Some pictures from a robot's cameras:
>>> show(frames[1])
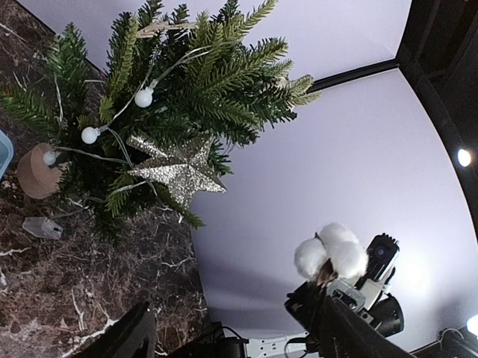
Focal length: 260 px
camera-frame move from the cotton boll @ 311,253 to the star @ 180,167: 104 mm left, 64 mm up and 66 mm forward
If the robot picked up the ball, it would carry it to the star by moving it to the right in the frame.
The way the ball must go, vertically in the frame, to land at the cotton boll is down.
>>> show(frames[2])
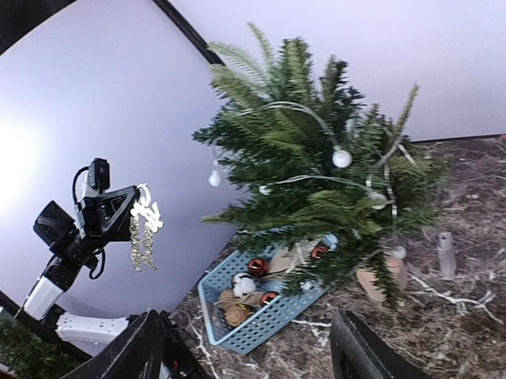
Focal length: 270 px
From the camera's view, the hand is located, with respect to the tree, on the left.
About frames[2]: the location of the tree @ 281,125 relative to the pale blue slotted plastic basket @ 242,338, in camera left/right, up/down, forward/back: 34 mm right, 325 mm up and 227 mm back
